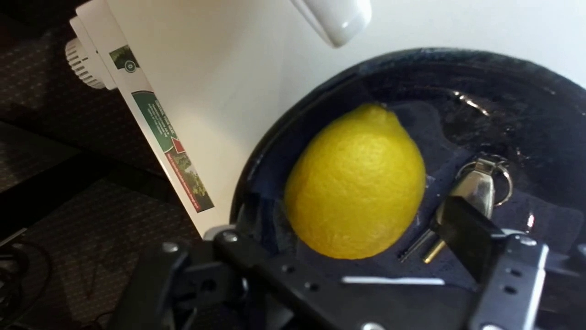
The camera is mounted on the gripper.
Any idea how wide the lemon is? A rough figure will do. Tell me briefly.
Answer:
About 7 centimeters.
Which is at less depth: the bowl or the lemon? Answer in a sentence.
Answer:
That's the lemon.
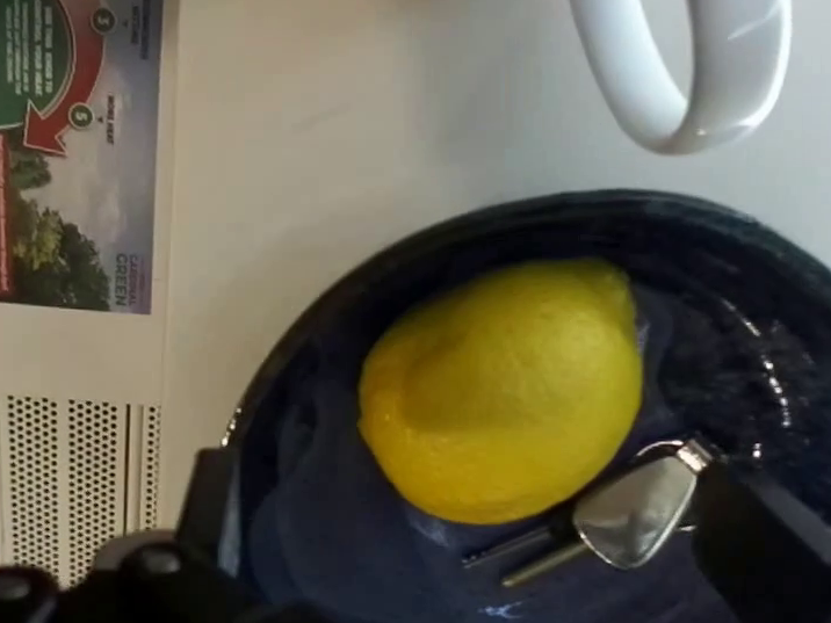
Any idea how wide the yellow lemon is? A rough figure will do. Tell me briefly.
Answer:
About 7 centimeters.
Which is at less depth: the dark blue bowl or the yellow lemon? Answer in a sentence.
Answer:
That's the yellow lemon.
